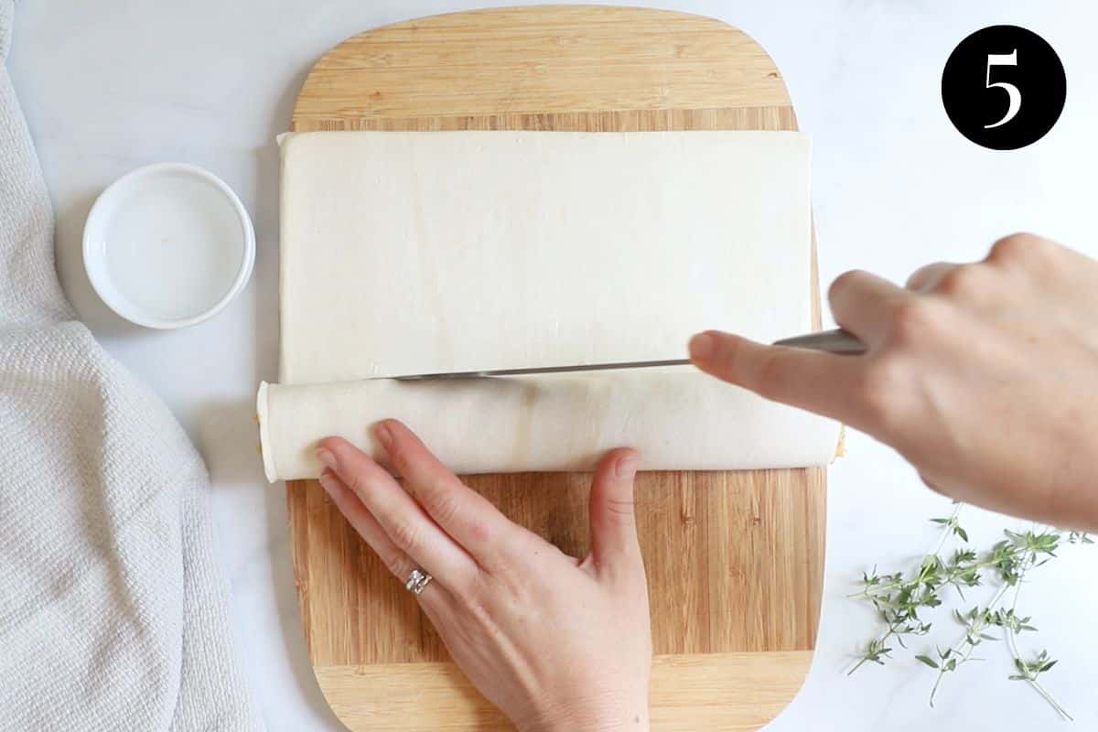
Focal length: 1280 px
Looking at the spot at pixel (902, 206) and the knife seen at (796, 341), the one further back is the spot at pixel (902, 206).
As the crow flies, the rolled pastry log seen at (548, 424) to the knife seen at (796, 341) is 144 millimetres.
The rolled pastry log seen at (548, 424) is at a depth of 592 millimetres.
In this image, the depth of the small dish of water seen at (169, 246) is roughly 623 millimetres.
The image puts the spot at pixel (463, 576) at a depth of 591 millimetres.
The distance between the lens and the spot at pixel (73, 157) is 641 millimetres.
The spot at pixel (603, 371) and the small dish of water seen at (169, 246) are 220 millimetres apart.
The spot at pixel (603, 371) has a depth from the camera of 597 millimetres.
